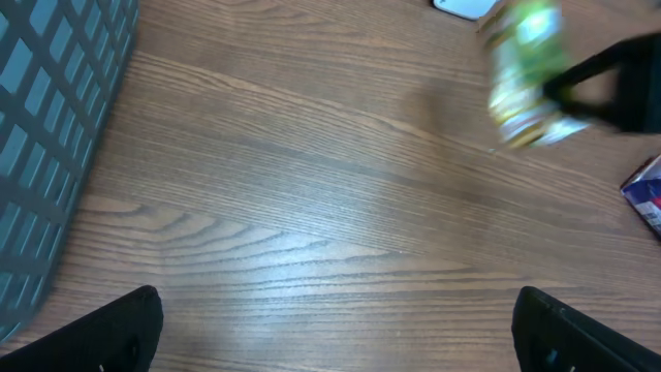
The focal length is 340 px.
- distance from fingertips to the green packet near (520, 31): 33.1 centimetres
